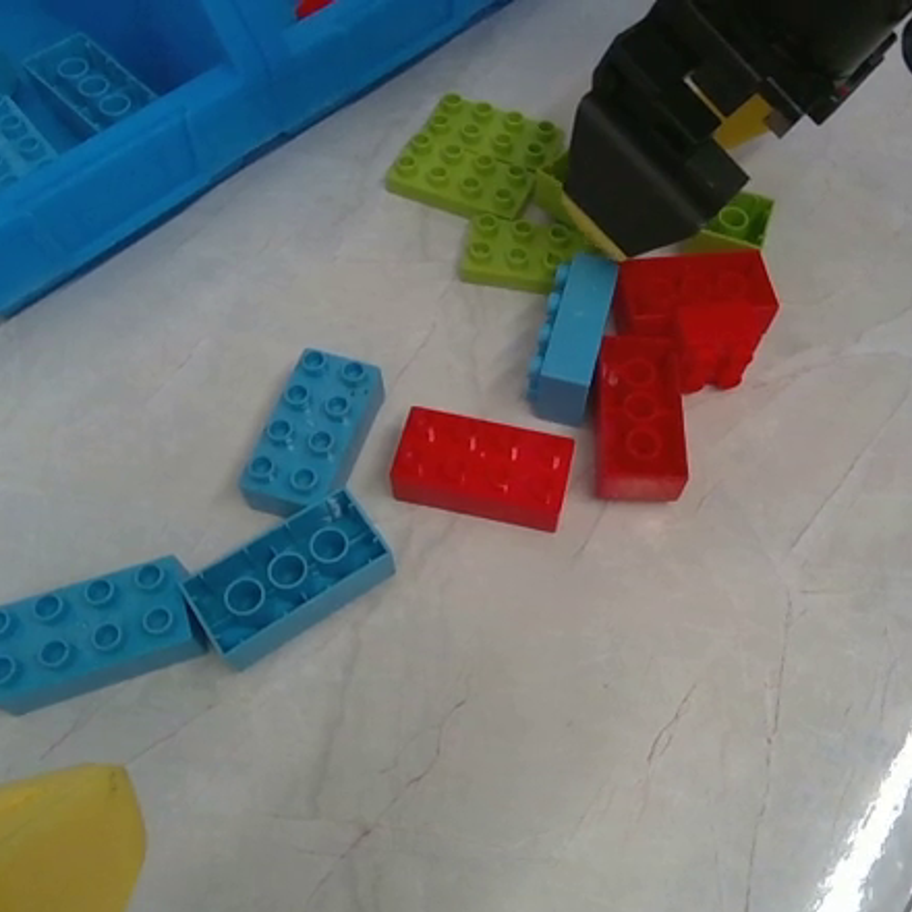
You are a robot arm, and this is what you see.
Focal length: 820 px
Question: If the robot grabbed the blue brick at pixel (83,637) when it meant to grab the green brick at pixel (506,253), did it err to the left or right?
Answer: left

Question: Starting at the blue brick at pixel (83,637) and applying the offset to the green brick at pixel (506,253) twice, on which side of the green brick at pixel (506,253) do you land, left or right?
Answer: right

